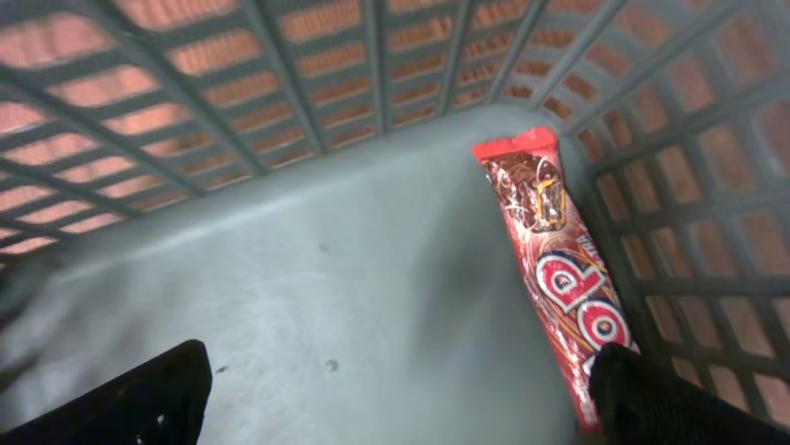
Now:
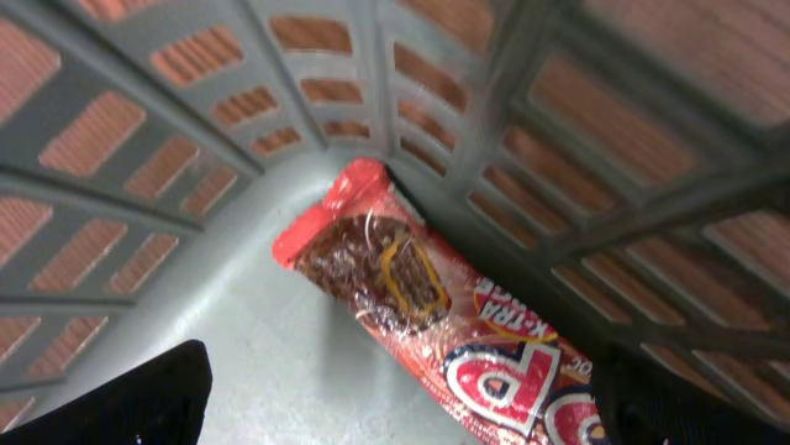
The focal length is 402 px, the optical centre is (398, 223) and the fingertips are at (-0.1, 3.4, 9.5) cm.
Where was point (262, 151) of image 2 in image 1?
[506, 93]
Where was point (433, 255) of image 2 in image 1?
[567, 197]
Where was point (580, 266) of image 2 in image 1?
[648, 236]
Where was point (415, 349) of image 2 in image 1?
[529, 240]
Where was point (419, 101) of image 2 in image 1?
[625, 116]
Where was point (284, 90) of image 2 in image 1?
[557, 72]
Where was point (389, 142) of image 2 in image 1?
[574, 127]
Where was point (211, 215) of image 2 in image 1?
[455, 111]
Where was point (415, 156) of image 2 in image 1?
[585, 142]
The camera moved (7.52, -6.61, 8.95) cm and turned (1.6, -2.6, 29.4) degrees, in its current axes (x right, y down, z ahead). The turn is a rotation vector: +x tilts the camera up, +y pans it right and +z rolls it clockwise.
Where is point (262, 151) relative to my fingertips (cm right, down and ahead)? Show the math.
In image 1: (506, 93)
Lens distortion: small
Corrected for the turn = (506, 93) rotated by (-1.6, 2.6, -29.4) degrees = (448, 63)
Parallax in x = 448 - 262 = 186 px
Pixels from centre = 448 - 398 = 50 px
Depth = (focal length · move right - pixels from centre · move ahead) / parallax = (402 · 7.52 - 50 · 8.95) / 186 = (3023.04 - 447.5) / 186 = 2575.54 / 186 = 13.8 cm
Right of the camera = (x - centre x) · depth / focal length = (262 - 398) · 13.8 / 402 = -4.7 cm
Down from the camera = (y - centre y) · depth / focal length = (151 - 223) · 13.8 / 402 = -2.5 cm
From the fingertips = (right, down, depth) - fingertips = (-4.7, -2.5, 13.8) - (-0.1, 3.4, 9.5) = (-4.6, -5.9, 4.3) cm
Is that point where the fingertips would close? no
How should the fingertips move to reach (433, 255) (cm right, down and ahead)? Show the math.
In image 1: (567, 197)
Lens distortion: small
Corrected for the turn = (567, 197) rotated by (-1.6, 2.6, -29.4) degrees = (555, 122)
Parallax in y = 122 - 255 = -133 px
Pixels from centre = 122 - 223 = -101 px
Depth = (focal length · move down - pixels from centre · move ahead) / parallax = (402 · (-6.61) - (-101) · 8.95) / (-133) = (-2657.22 - (-903.95)) / (-133) = -1753.27 / (-133) = 13.2 cm
Right of the camera = (x - centre x) · depth / focal length = (433 - 398) · 13.2 / 402 = 1.1 cm
Down from the camera = (y - centre y) · depth / focal length = (255 - 223) · 13.2 / 402 = 1.1 cm
From the fingertips = (right, down, depth) - fingertips = (1.1, 1.1, 13.2) - (-0.1, 3.4, 9.5) = (1.2, -2.3, 3.7) cm
Is that point where the fingertips would close? no
